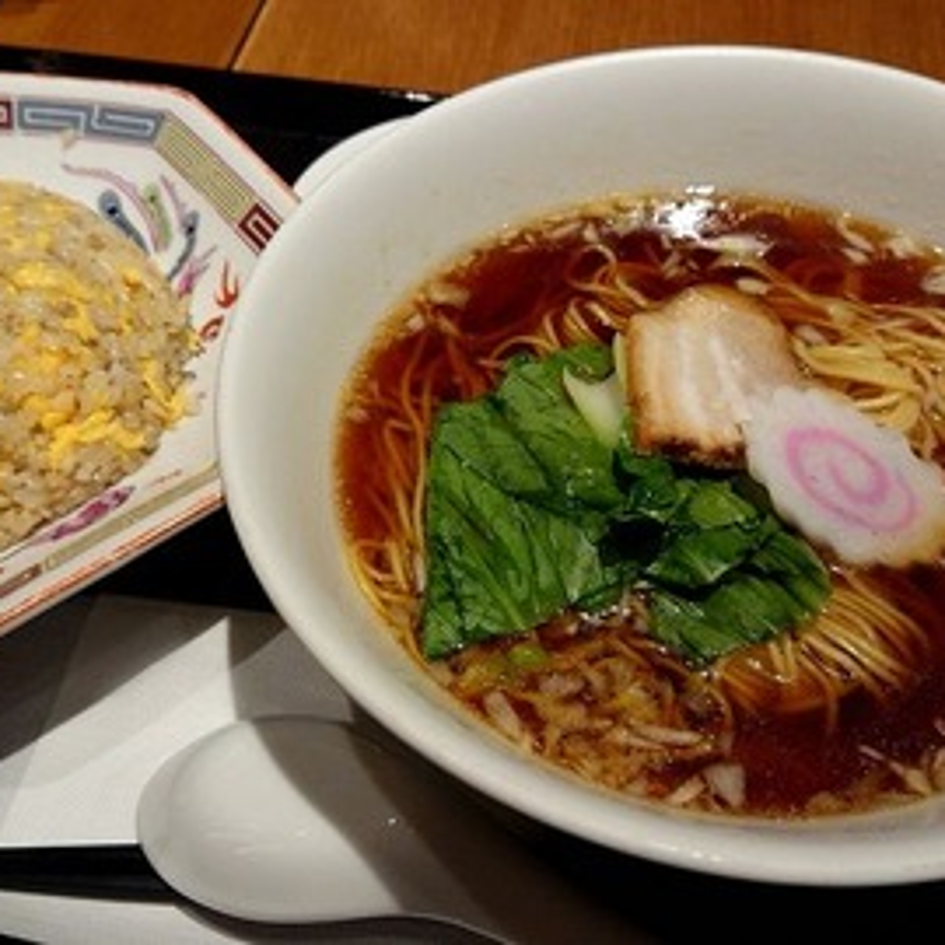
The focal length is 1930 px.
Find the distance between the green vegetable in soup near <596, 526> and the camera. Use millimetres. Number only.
403
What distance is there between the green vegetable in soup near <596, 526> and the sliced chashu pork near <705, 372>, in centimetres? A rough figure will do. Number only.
4
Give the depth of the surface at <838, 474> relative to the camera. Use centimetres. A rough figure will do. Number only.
41
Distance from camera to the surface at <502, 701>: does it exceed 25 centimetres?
yep
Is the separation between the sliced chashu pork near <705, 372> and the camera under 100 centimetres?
yep
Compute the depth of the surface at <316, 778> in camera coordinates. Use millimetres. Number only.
407
